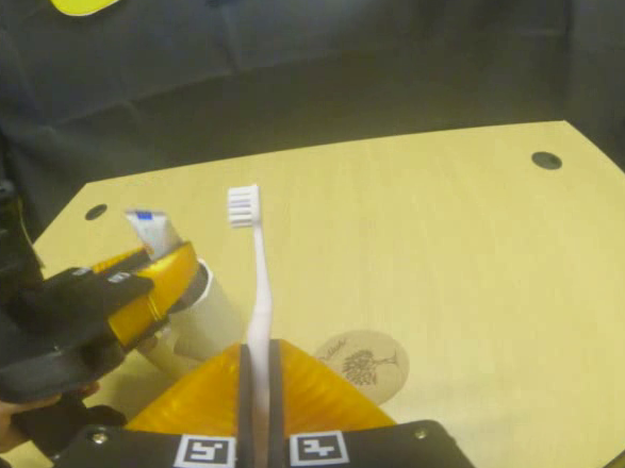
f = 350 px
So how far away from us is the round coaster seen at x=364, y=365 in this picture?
0.281 meters.
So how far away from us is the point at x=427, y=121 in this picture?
0.601 meters.
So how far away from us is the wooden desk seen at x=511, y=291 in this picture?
0.315 meters.
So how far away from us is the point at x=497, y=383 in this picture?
0.241 meters.
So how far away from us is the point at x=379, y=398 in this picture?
0.255 meters.
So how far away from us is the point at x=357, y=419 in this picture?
0.092 meters.
